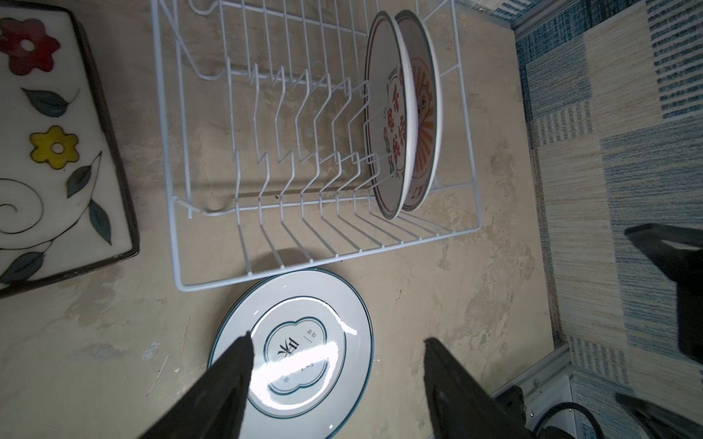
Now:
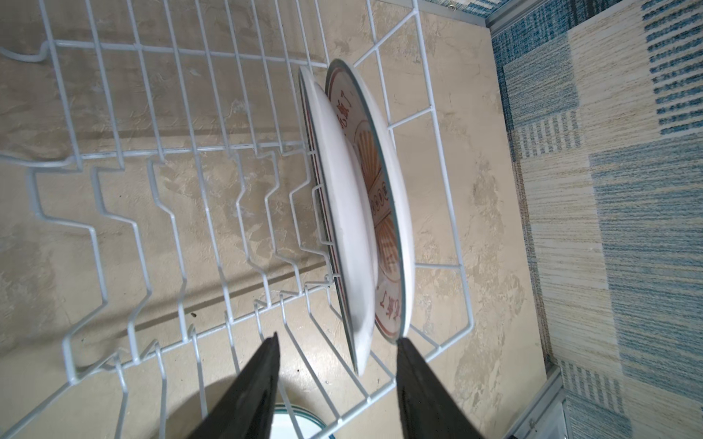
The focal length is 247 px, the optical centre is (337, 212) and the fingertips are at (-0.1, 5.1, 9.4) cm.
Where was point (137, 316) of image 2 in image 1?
[244, 187]
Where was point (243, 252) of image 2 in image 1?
[312, 162]
